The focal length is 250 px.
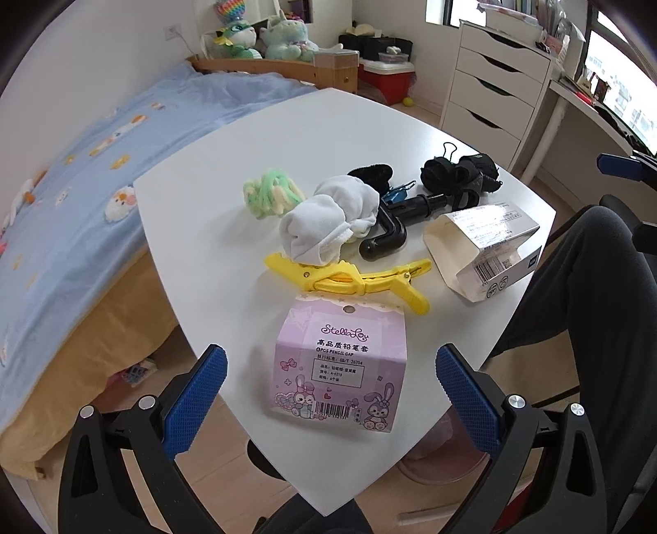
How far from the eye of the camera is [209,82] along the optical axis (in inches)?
22.81

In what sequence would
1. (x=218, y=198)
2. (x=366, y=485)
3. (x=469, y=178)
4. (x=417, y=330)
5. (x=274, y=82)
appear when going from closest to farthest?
1. (x=366, y=485)
2. (x=417, y=330)
3. (x=469, y=178)
4. (x=218, y=198)
5. (x=274, y=82)

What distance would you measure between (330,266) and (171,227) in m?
0.153

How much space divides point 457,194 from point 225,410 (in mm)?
651

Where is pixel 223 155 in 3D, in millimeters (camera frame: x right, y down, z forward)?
(-119, -136, 238)

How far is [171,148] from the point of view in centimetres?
34.2

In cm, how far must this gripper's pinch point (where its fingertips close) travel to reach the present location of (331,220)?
6.7

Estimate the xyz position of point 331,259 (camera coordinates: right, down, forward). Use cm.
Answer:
(0.0, -1.1, 14.7)

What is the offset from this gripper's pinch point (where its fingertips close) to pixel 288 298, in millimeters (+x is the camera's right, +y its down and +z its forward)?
(-26, -23, 22)

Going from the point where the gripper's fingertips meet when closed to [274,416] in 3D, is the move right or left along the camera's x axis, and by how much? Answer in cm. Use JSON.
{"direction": "left", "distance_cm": 3.0}

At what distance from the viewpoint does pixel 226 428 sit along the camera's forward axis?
1.681ft

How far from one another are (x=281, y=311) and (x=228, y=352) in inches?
1.60

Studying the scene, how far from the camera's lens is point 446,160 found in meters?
0.176

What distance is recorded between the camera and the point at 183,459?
1.492 ft

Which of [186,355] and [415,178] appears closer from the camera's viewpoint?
[415,178]

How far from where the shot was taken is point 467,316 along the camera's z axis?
0.143m

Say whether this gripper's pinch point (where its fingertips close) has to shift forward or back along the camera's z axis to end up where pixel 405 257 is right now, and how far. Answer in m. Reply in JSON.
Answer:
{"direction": "forward", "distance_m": 0.035}

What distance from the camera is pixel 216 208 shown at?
0.638 feet

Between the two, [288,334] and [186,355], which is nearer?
[288,334]

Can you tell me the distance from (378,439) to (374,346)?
2.03 inches

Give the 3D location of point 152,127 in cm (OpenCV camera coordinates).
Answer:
(-54.9, -46.3, 52.1)

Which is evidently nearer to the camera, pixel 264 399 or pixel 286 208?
pixel 264 399

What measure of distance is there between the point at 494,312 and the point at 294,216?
141mm

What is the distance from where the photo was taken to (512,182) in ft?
0.701

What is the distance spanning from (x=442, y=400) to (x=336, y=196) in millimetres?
135

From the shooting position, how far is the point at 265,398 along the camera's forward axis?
12.3 cm

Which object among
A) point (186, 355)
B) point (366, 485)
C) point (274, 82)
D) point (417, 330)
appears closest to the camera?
point (366, 485)
